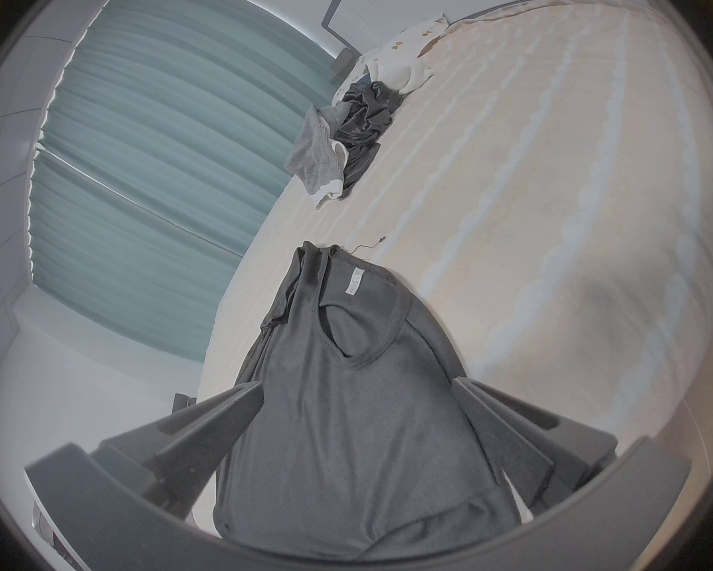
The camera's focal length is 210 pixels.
How far into the scene is the spot at 461,280, counting from the camera?
Answer: roughly 5.8 inches
Find the distance between the spot at 269,122 and the camera.
Answer: roughly 45.4 inches
Compute the depth of the spot at 362,122 in camera coordinates.
Answer: roughly 14.8 inches
the depth at the spot at 505,207?
Answer: roughly 5.4 inches
Say the depth of the spot at 405,292.
Answer: roughly 6.7 inches
Distance of the spot at 301,155 from the lens?
Answer: roughly 16.3 inches
